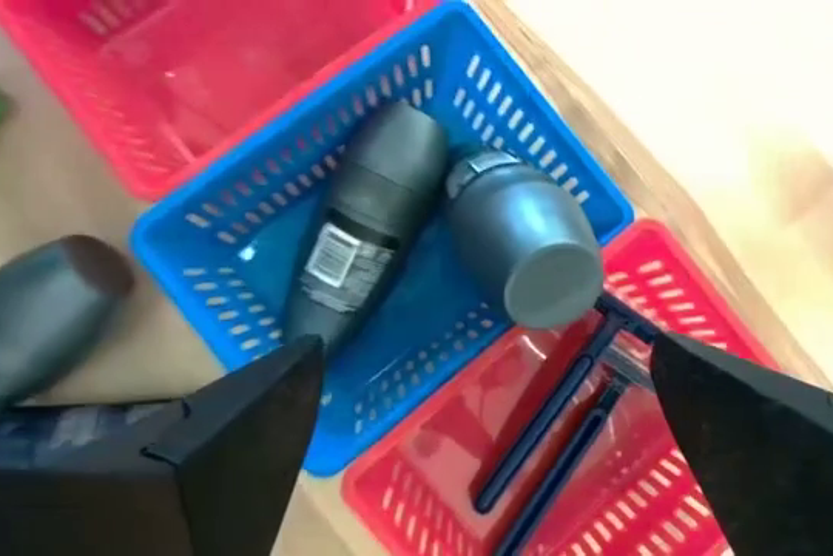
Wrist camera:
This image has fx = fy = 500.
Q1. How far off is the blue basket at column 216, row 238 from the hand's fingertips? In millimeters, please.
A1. 152

